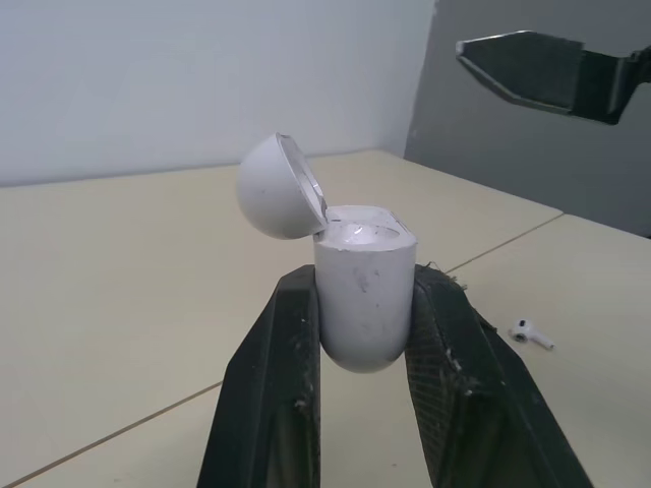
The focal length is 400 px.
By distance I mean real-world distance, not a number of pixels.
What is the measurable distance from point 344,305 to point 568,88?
125mm

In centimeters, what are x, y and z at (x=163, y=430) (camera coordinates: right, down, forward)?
(-8.2, 9.3, 19.9)

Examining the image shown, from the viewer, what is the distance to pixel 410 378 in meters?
0.081

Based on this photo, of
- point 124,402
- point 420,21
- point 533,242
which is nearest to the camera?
point 124,402

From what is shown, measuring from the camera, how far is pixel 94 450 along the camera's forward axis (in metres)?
0.185

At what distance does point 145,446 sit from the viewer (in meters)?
0.190

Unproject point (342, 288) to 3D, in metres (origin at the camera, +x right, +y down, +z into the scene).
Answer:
(0.003, 0.008, 0.074)

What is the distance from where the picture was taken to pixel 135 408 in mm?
209

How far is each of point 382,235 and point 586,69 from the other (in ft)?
0.391

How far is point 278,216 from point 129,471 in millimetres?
172

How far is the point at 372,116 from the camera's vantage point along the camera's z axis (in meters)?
0.823

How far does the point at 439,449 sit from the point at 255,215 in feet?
0.170

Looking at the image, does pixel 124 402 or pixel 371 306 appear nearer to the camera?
pixel 371 306

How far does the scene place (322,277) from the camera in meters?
0.078

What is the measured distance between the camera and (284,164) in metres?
0.072

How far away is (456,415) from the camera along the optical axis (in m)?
0.061

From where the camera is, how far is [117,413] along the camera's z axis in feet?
0.675

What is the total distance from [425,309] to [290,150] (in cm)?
4.0

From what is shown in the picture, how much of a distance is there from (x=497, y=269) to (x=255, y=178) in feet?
1.259

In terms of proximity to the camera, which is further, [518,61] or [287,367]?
[518,61]

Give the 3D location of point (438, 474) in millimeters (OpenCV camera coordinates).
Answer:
(19, 39, 68)

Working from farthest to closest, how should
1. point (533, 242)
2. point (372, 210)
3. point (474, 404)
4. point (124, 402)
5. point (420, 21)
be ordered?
point (420, 21), point (533, 242), point (124, 402), point (372, 210), point (474, 404)

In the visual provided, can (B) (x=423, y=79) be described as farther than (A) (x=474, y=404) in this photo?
Yes
